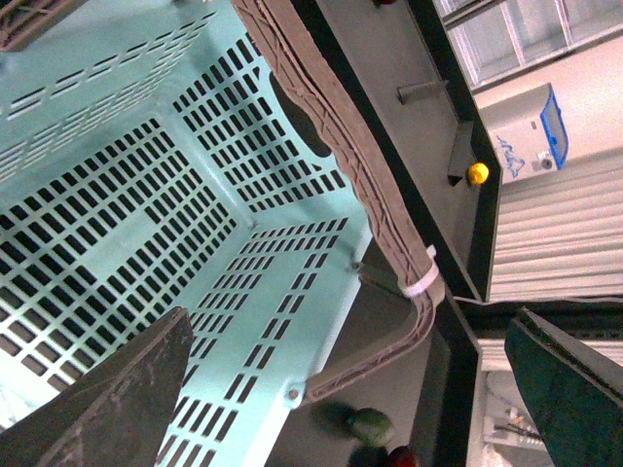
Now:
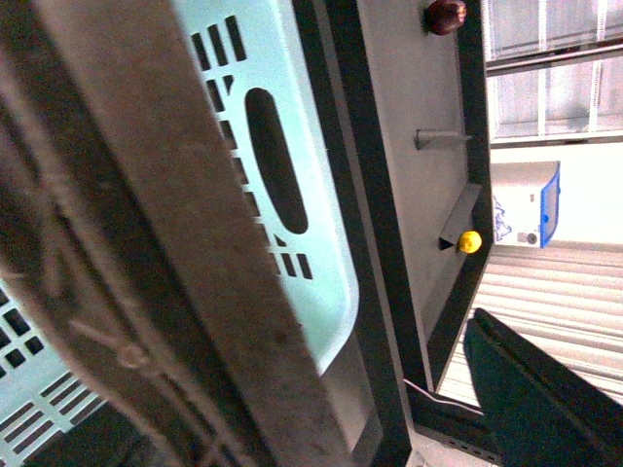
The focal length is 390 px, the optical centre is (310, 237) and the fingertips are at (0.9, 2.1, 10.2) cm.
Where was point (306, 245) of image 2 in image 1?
[334, 162]
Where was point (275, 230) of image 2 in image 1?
[312, 160]
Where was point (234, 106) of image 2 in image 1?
[264, 86]
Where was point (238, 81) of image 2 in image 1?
[262, 69]
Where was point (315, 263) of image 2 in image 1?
[343, 172]
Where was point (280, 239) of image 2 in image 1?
[317, 166]
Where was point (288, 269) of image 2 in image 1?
[327, 185]
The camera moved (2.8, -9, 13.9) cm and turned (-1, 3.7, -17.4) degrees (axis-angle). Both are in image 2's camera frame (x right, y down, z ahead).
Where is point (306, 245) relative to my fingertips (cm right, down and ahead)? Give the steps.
In image 1: (334, 162)
Lens distortion: small
Without the rotation = (334, 162) rotated by (1, -3.7, 17.4) degrees = (332, 162)
Shift in y = 162 − 245 = -83 px
Pixels from centre = 162 − 237 = -75 px
Depth = (focal length × move down − pixels from centre × move ahead) ÷ shift = (390 × (-9) − (-75) × 13.9) ÷ (-83) = (-3510 − (-1042.5)) ÷ (-83) = -2467.5 ÷ (-83) = 29.7 cm
Right of the camera = (x − centre x) × depth ÷ focal length = (306 − 310) × 29.7 ÷ 390 = -0.3 cm
Down from the camera = (y − centre y) × depth ÷ focal length = (245 − 237) × 29.7 ÷ 390 = 0.6 cm
From the fingertips = (right, down, depth) − fingertips = (-0.3, 0.6, 29.7) − (0.9, 2.1, 10.2) = (-1.2, -1.5, 19.5) cm
If I closed now, would that point be between the fingertips? no
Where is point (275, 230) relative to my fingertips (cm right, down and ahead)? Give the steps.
In image 1: (312, 160)
Lens distortion: small
Without the rotation = (312, 160) rotated by (1, -3.7, 17.4) degrees = (311, 153)
Shift in y = 153 − 230 = -77 px
Pixels from centre = 153 − 237 = -84 px
Depth = (focal length × move down − pixels from centre × move ahead) ÷ shift = (390 × (-9) − (-84) × 13.9) ÷ (-77) = (-3510 − (-1167.6)) ÷ (-77) = -2342.4 ÷ (-77) = 30.4 cm
Right of the camera = (x − centre x) × depth ÷ focal length = (275 − 310) × 30.4 ÷ 390 = -2.7 cm
Down from the camera = (y − centre y) × depth ÷ focal length = (230 − 237) × 30.4 ÷ 390 = -0.5 cm
From the fingertips = (right, down, depth) − fingertips = (-2.7, -0.5, 30.4) − (0.9, 2.1, 10.2) = (-3.6, -2.6, 20.2) cm
If I closed now, would that point be between the fingertips? no
